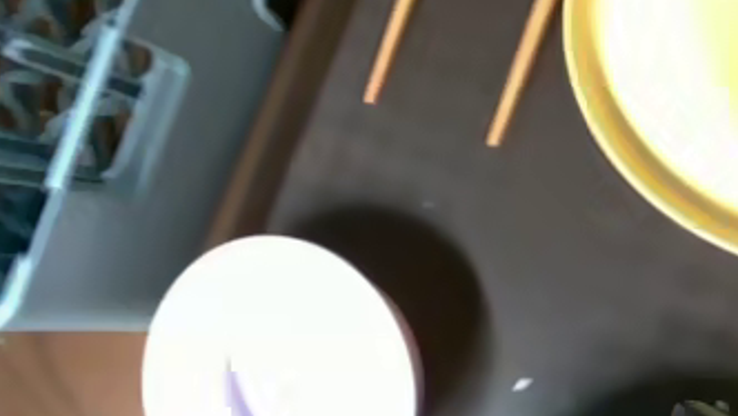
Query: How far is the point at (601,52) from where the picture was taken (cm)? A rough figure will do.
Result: 28
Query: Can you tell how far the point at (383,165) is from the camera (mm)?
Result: 319
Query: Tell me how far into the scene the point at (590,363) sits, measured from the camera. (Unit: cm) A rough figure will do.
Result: 28
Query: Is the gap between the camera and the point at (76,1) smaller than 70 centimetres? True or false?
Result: True
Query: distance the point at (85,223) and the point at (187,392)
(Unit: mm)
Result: 90
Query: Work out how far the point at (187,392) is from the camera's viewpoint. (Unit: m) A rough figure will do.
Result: 0.31
